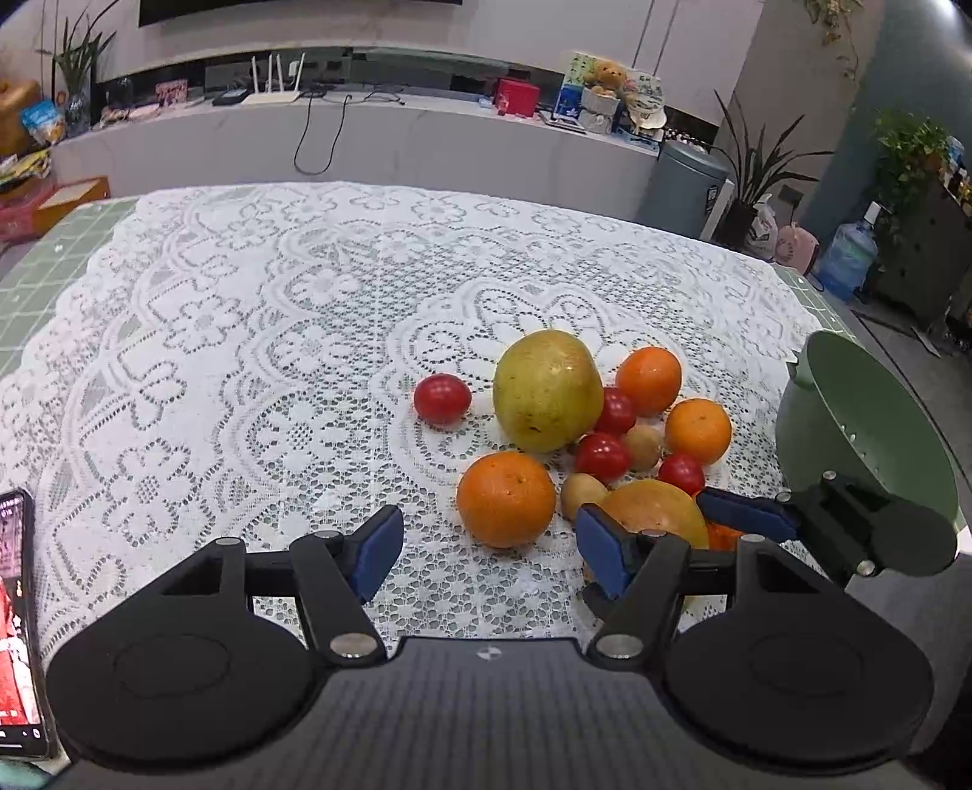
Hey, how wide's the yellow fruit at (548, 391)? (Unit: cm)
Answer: about 5.8cm
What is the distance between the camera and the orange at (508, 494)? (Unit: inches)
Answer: about 7.9in
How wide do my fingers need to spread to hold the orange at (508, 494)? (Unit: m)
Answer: about 0.046m
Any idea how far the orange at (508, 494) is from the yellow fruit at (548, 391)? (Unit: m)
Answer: about 0.058m
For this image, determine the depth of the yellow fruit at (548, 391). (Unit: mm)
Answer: about 226mm
